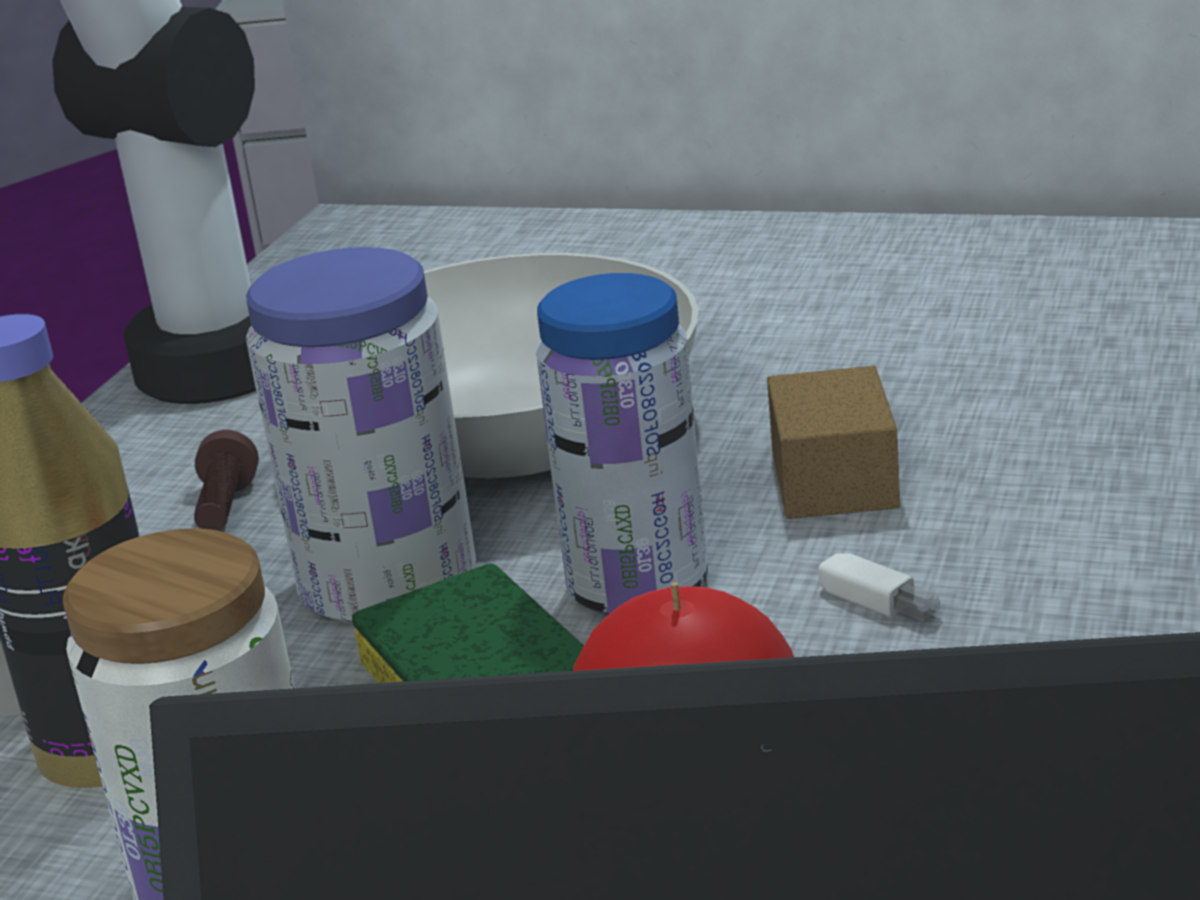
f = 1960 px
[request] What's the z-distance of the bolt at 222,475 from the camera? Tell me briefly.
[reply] It's roughly 94.2 cm from the lens.
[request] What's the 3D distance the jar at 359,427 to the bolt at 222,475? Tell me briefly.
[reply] About 16.9 cm apart.
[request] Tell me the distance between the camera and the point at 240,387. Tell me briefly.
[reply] Roughly 106.7 cm from the viewpoint.
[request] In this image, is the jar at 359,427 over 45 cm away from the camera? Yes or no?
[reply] Yes
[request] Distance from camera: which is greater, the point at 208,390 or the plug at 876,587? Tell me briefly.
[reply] That's the point at 208,390.
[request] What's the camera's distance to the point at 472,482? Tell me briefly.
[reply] Roughly 95.5 cm.
